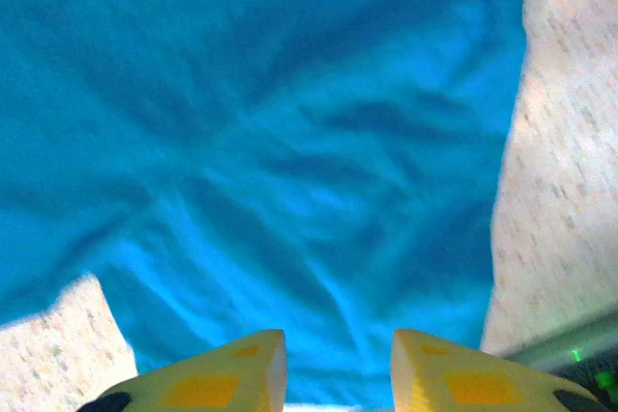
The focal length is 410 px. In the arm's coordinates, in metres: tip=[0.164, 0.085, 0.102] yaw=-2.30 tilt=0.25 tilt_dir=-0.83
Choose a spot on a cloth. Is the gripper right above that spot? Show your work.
Cloth: at (254, 136)
Where the gripper would land: (332, 237)
Offset right in the picture: about -0.032 m
Offset up in the picture: about 0.045 m
Picture right, in the arm's axes = (cos(yaw), sin(yaw)) = (cos(-2.30), sin(-2.30)) = (-0.666, -0.746)
Picture up, in the arm's axes = (-sin(yaw), cos(yaw)) = (0.746, -0.666)
Move = offset right * picture right + offset up * picture up = -0.032 * (-0.666, -0.746) + 0.045 * (0.746, -0.666) = (0.055, -0.006) m
New position = tip + move = (0.164, 0.085) + (0.055, -0.006) = (0.219, 0.079) m
Length of the move = sqrt(0.055^2 + (-0.006)^2) = 0.055 m
Lined up (within 0.02 m)? 0.055 >= 0.02, so no
